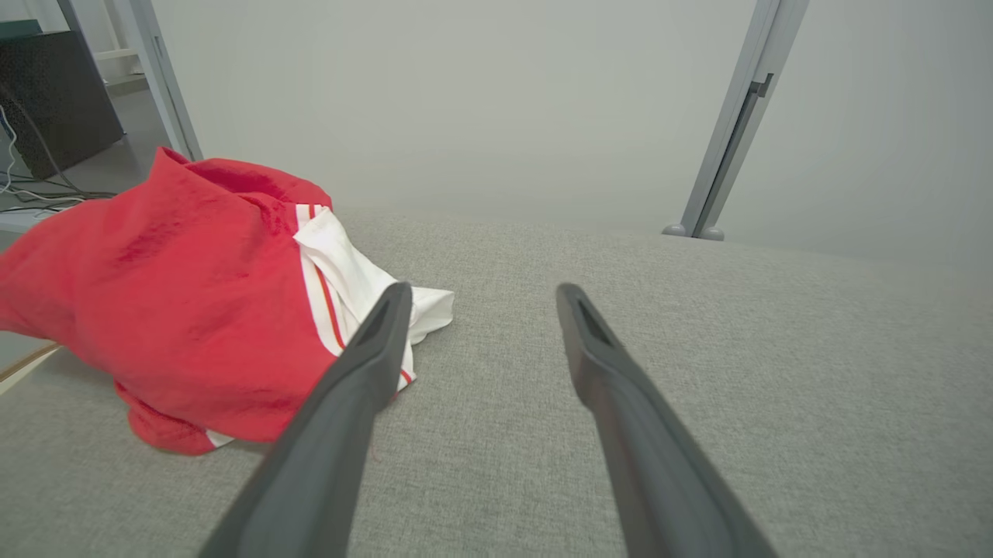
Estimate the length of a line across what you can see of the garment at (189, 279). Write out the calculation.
True span: about 15.9 cm
Edges: (114, 377), (275, 169)
Apparent span = sqrt((275 - 114)^2 + (377 - 169)^2) = 263 px
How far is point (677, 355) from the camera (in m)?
0.254
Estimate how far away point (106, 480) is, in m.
0.184
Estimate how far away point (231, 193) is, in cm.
24.1
